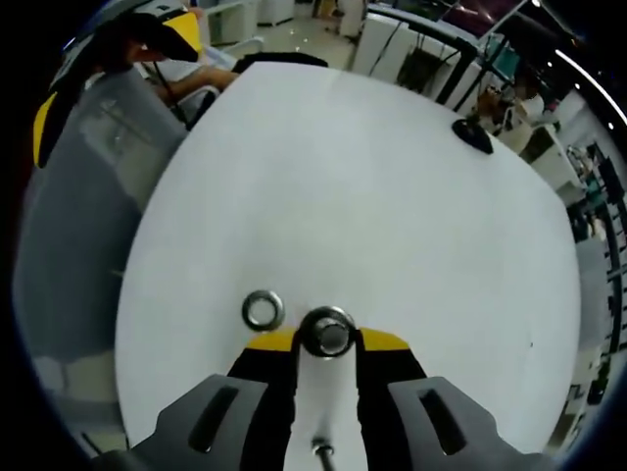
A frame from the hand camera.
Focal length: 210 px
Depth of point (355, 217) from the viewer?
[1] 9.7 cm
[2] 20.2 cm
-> 2
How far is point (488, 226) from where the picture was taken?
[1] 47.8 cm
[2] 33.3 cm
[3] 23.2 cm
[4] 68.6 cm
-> 3
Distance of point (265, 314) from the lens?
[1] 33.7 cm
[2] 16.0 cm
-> 2
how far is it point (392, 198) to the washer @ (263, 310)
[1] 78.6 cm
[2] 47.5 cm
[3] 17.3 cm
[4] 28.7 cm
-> 3
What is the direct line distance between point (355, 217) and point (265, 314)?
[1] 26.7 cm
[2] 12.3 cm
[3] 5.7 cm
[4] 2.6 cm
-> 2
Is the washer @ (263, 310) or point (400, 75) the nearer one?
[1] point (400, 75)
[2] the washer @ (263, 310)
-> 2
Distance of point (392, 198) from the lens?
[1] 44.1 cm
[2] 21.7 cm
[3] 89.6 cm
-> 2
